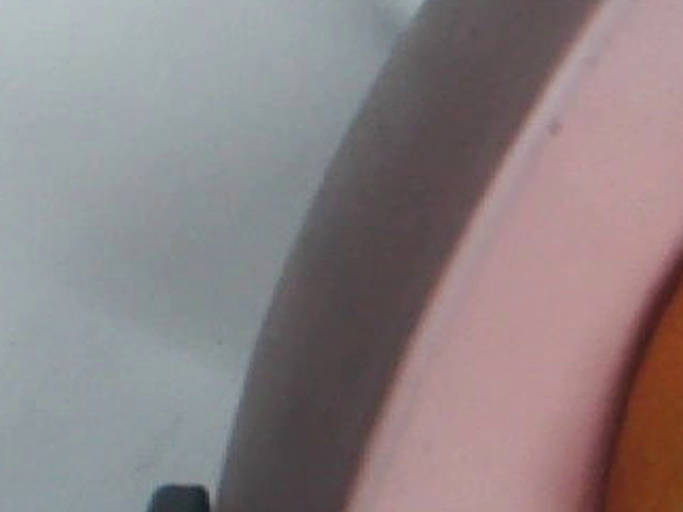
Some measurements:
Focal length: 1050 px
<question>Depth reading at point (476, 161) (m)? Roughly is fine.</question>
<answer>Close to 0.07 m.</answer>
<question>Guess how far point (309, 394) is from the lens. Report lengths in m. Roughly is fine.</question>
<answer>Depth: 0.08 m.</answer>
<question>depth from camera for point (229, 98)
Report lengths in m. Roughly is fine.</question>
<answer>Roughly 0.26 m.</answer>
<question>point (671, 100) further than 0.3 m from cam
Answer yes or no.</question>
<answer>No</answer>
